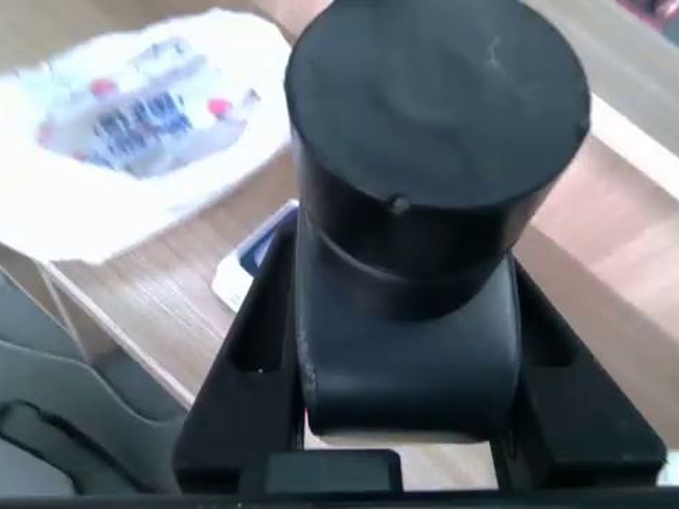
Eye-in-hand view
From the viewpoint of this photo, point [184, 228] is 48.6 cm away.
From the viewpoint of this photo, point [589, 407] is 7.6 cm away.
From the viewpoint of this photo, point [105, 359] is 100.3 cm away.
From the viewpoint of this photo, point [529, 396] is 7.8 cm away.
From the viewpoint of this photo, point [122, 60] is 51.0 cm away.
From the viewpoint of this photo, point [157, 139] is 53.3 cm away.
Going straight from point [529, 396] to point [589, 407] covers 0.9 cm.
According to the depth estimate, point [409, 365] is 7.7 cm from the camera.
